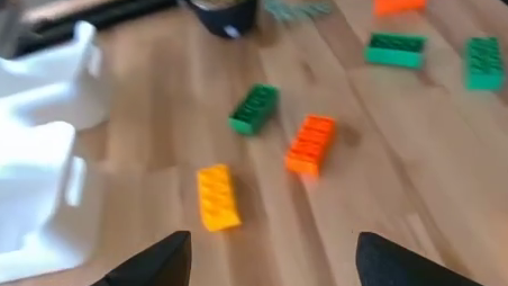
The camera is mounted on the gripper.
To be in line with the orange-yellow brick at <218, 211>, the fingertips should slide 38 millimeters left.
In this image, the red-orange studded block at <308, 149> sits on the gripper's right.
